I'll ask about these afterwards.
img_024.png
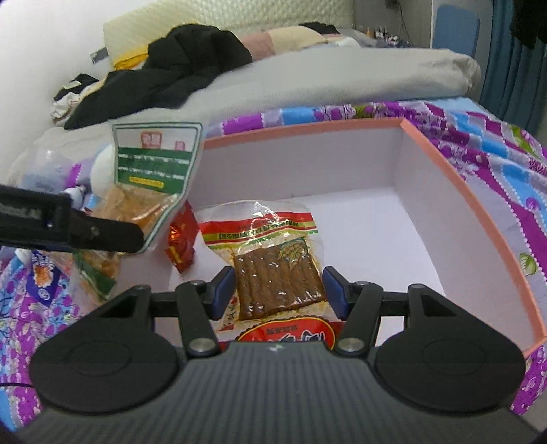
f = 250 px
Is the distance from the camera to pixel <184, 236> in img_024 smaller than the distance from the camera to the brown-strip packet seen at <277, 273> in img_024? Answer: nope
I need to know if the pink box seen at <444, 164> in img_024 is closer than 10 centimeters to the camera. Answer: nope
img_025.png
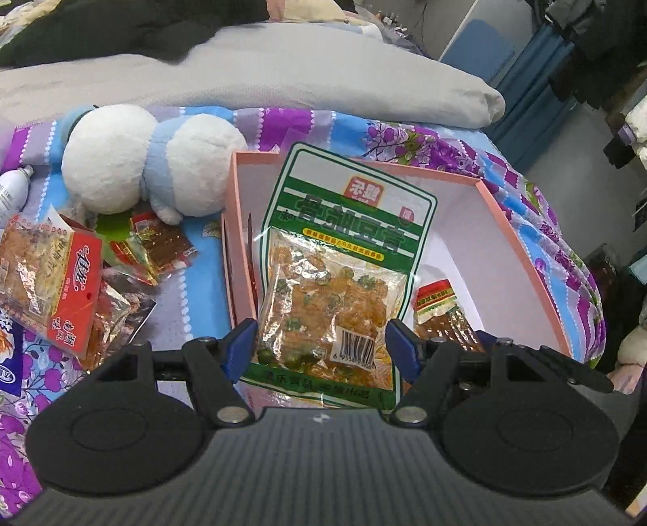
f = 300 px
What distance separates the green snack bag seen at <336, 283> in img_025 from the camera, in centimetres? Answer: 16.6 centimeters
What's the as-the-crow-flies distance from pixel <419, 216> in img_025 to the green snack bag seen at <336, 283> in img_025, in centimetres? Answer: 6.8 centimeters
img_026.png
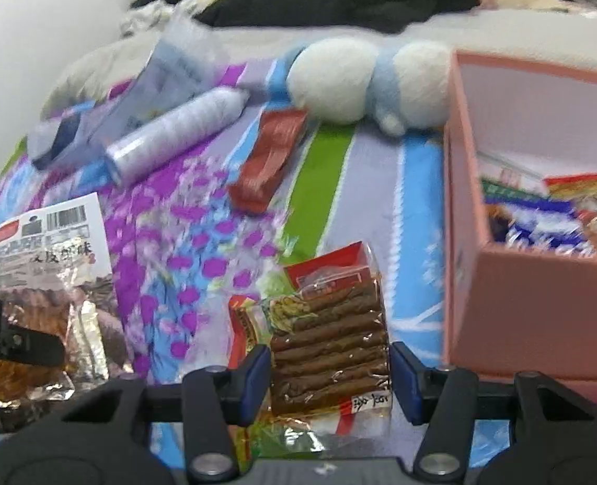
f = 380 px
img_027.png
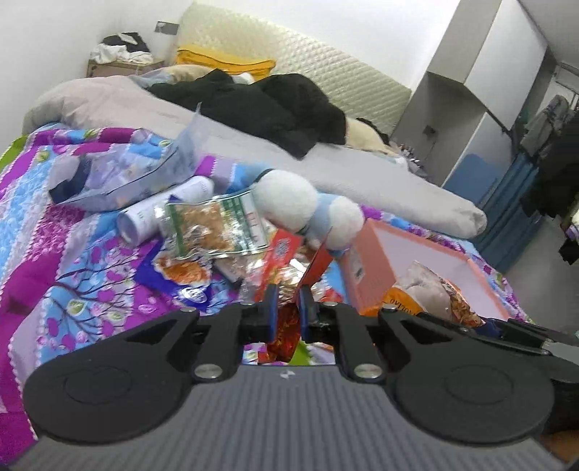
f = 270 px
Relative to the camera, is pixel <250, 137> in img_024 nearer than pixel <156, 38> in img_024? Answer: yep
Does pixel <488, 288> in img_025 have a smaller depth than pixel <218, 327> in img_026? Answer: nope
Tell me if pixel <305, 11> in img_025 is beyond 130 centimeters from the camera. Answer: nope
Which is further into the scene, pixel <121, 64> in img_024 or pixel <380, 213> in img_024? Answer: pixel <121, 64> in img_024
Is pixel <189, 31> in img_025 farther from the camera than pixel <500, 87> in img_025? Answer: nope
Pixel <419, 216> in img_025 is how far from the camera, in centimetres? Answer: 18.2 centimeters
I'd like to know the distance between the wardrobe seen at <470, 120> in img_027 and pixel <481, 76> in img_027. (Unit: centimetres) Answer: 42.5 centimeters
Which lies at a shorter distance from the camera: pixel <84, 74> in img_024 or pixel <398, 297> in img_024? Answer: pixel <398, 297> in img_024
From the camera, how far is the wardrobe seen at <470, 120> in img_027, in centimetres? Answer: 171.9 centimeters
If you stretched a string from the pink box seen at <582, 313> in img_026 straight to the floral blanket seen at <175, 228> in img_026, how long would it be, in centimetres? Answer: 34.3 centimeters
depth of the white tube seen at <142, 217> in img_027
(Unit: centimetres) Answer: 36.1 centimeters
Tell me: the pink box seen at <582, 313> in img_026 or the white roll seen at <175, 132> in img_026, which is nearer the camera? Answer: the pink box
